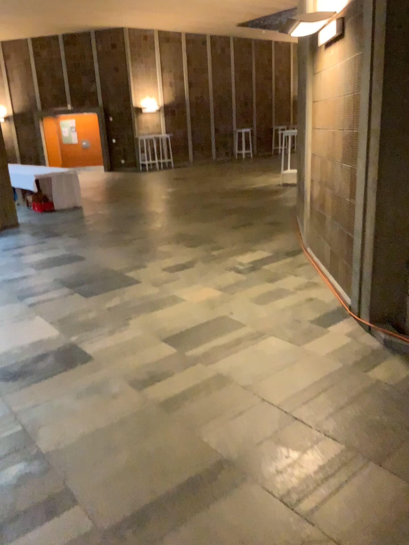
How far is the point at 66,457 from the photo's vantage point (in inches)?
82.2

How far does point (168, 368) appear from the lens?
110 inches

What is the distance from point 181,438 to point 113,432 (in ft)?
1.13

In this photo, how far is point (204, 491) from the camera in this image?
185 cm

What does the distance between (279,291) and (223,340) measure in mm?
1012

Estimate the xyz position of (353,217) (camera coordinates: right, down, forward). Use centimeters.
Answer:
(107, -35, 325)

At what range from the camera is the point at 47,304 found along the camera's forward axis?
3.94 metres

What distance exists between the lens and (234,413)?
2.34 meters

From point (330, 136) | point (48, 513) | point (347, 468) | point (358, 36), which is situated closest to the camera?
point (48, 513)

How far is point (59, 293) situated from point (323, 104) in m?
2.91

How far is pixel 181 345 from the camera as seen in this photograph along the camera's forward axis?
3.08 meters

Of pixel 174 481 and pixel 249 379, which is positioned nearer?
pixel 174 481

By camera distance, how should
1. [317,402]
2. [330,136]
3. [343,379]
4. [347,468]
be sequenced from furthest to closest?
[330,136] → [343,379] → [317,402] → [347,468]

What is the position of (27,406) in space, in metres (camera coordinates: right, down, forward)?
(-0.96, 0.77, 2.49)

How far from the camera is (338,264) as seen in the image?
3.76 metres

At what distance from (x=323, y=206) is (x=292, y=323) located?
1.37 meters

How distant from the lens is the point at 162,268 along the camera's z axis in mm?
4660

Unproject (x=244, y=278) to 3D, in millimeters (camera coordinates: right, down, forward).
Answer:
(387, 116, 4266)

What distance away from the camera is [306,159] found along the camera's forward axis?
473cm

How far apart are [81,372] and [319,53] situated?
3.32 m

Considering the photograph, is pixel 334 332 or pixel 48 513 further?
pixel 334 332

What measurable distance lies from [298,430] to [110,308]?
2032 mm
